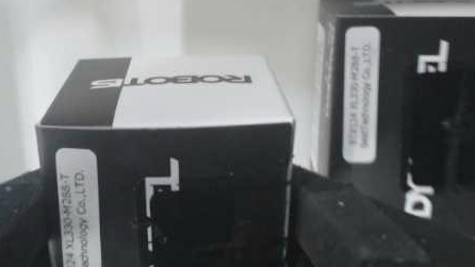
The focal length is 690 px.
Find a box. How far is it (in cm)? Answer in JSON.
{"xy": [166, 151], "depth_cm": 12.2}
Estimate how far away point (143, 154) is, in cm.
12.2
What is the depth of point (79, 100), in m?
0.14
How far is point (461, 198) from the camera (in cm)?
18.0
